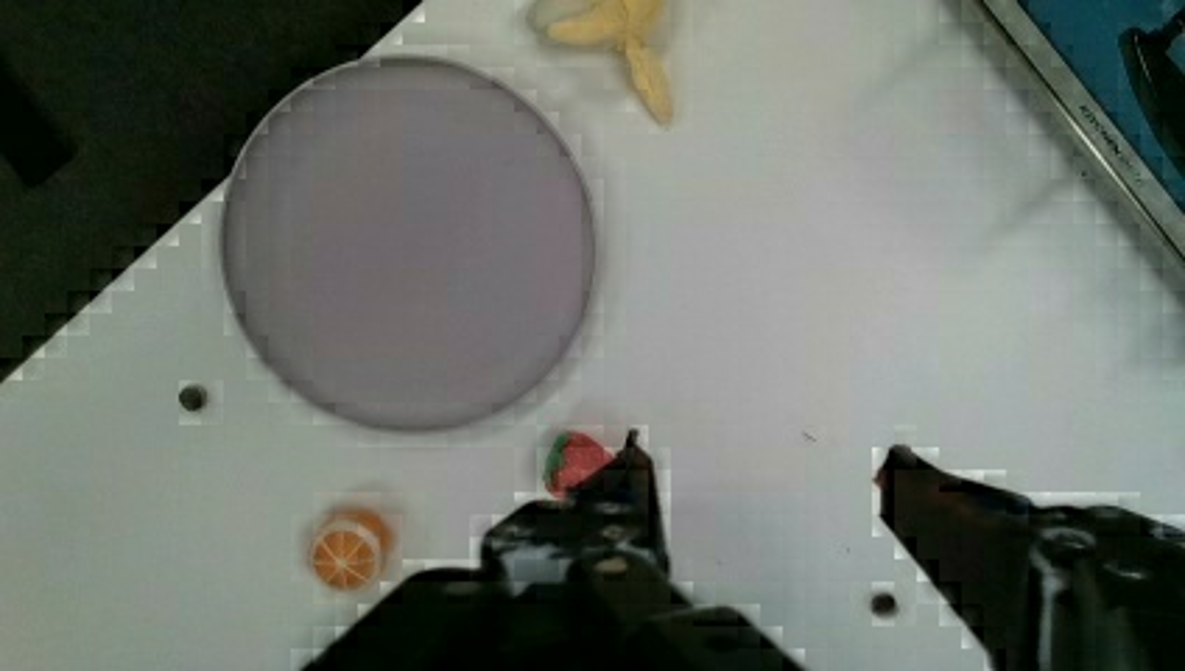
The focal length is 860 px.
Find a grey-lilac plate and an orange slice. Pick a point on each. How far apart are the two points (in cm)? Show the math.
Grey-lilac plate: pixel (409, 241), depth ~ 56.4 cm
Orange slice: pixel (347, 549), depth ~ 56.5 cm
Offset in the image plane ~ 20.5 cm
Depth offset = 56.5 - 56.4 = 0.1 cm
Distance = sqrt(offset in the image plane**2 + depth offset**2) = sqrt(20.5**2 + 0.1**2) = 20.5 cm
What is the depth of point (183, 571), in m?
0.570
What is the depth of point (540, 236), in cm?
57.5
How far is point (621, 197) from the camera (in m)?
0.582
